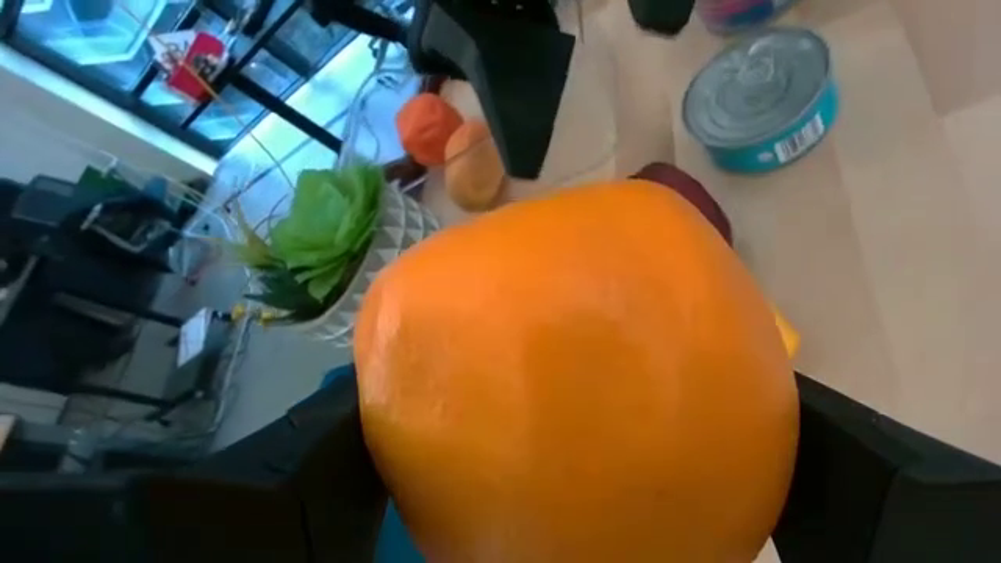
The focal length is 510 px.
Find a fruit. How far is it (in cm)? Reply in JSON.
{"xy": [576, 368], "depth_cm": 6.2}
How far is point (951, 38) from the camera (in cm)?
31.2
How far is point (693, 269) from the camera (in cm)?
6.6
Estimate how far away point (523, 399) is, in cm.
6.2
